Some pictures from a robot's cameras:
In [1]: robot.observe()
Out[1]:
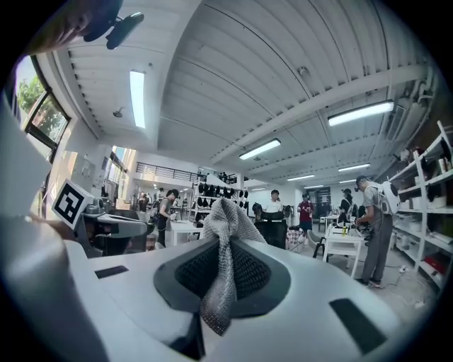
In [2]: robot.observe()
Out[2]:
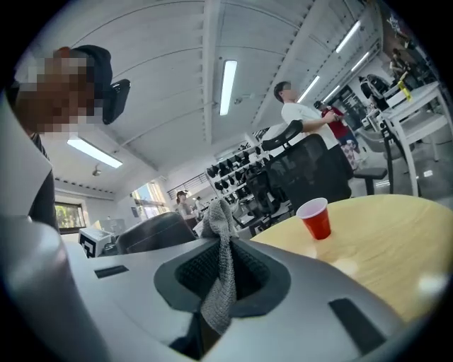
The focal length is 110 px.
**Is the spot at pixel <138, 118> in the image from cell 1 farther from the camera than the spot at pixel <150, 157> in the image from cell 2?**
Nope.

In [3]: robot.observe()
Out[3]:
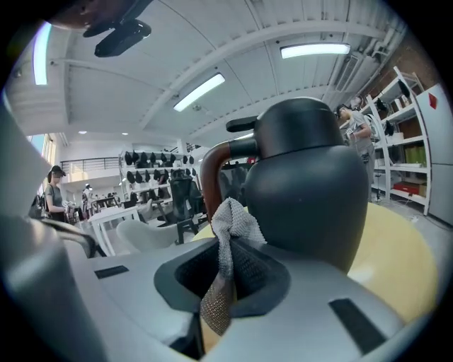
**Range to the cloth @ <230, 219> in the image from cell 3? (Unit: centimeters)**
Around 10 cm.

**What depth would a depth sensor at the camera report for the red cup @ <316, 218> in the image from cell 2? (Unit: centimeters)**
Around 17 cm.

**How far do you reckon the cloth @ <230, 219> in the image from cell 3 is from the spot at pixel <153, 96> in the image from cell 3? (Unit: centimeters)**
Around 291 cm.

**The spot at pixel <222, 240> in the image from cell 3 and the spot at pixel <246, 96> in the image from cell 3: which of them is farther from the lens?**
The spot at pixel <246, 96> in the image from cell 3.

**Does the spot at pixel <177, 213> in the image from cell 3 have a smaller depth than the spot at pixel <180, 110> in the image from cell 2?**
Yep.

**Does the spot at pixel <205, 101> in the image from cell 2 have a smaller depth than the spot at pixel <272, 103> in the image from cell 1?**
Nope.

